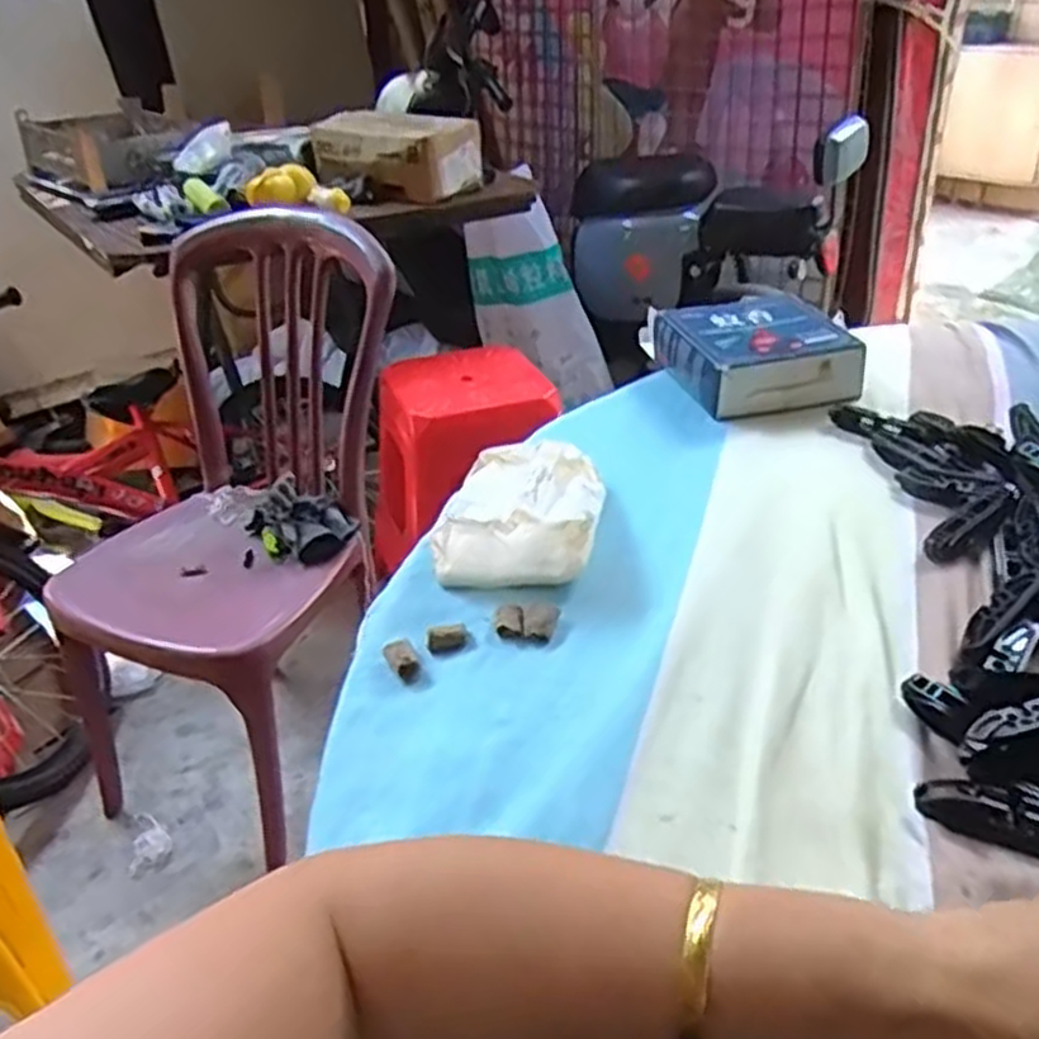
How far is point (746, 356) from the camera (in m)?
0.798
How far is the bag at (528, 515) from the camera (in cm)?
62.6
